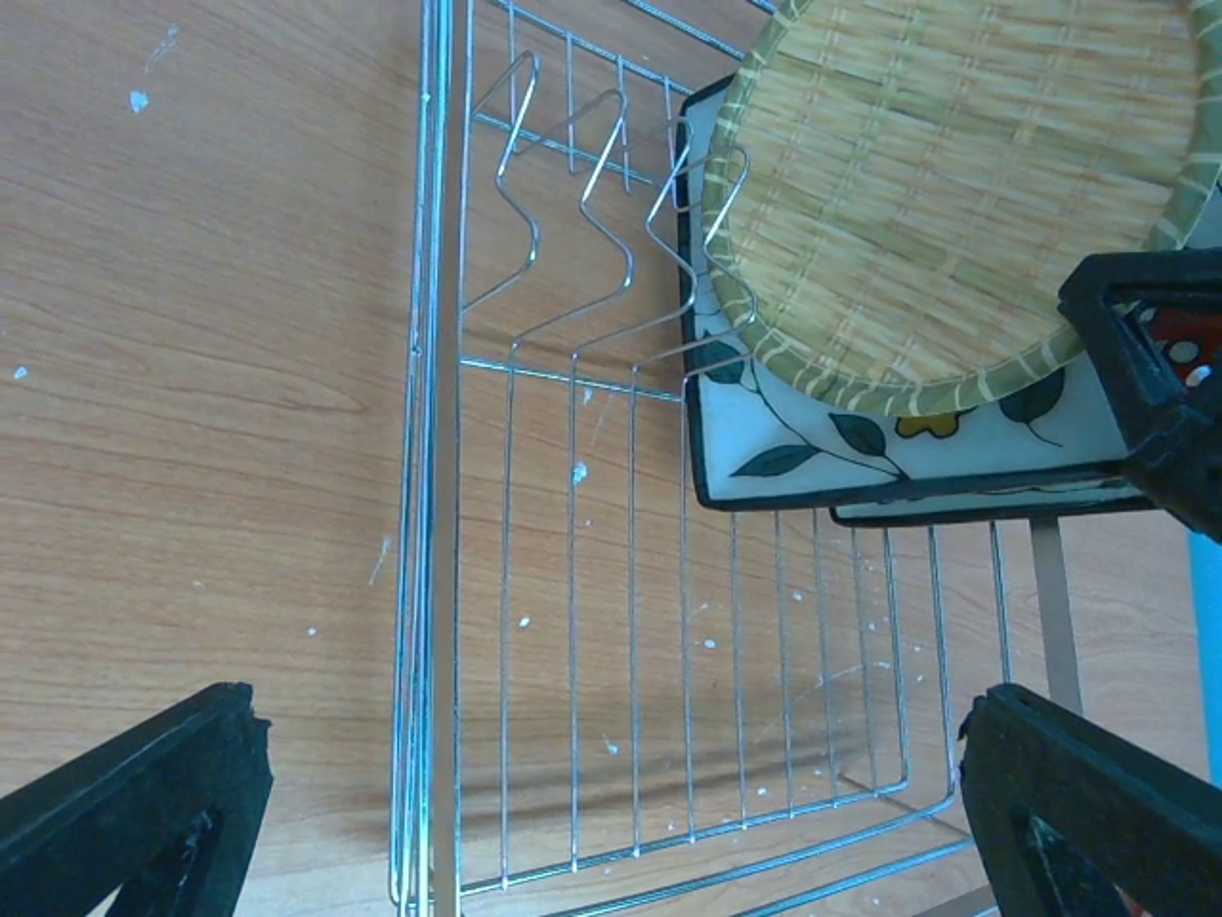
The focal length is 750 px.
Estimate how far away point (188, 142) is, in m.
0.272
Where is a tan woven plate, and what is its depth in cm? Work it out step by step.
Position in the image: (948, 151)
Endpoints: (732, 207), (1201, 207)
Size in pixels = 1201 - 732 = 469 px
Actual size: about 16.4 cm
Depth = focal length * actual size / size in pixels = 750 * 16.4 / 469 = 26.2 cm
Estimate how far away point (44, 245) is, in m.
0.243
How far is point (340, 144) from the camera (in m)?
0.305
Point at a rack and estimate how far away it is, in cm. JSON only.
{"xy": [718, 702], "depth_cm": 36.8}
